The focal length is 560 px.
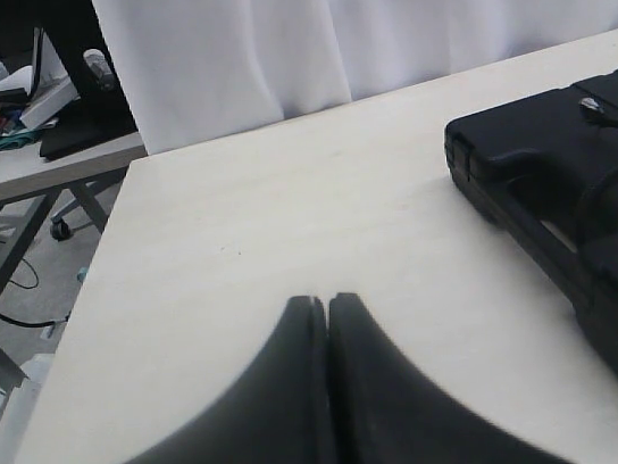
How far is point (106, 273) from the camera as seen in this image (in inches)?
19.79

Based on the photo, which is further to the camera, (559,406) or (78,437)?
(78,437)

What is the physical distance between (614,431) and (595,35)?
554mm

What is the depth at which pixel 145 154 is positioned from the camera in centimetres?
71.4

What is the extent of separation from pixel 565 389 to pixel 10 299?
1.90 meters

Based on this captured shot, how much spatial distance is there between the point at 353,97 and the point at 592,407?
48.1cm

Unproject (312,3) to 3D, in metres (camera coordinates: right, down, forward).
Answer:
(0.004, -0.249, 0.604)

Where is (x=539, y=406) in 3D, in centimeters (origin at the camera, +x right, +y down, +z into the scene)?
(12.1, 9.2, 29.8)

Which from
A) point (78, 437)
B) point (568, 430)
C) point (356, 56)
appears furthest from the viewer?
point (356, 56)

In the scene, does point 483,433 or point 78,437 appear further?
point 78,437

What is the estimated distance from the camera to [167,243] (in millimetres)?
517

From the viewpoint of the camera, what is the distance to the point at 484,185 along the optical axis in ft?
1.31

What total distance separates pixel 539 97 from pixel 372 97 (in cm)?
26.6

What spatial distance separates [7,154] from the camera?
0.79 metres

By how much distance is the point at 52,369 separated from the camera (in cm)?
41.9

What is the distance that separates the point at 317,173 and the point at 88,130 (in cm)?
37.9

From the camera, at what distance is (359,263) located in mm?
425

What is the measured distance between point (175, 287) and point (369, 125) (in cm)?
28.2

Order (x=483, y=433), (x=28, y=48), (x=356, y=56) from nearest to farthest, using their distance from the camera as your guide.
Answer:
1. (x=483, y=433)
2. (x=356, y=56)
3. (x=28, y=48)

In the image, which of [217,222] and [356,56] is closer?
[217,222]

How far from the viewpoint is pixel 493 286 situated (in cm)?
37.3

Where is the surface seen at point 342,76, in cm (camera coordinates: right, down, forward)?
(4.0, -18.4, 65.8)

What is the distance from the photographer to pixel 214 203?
1.830 ft
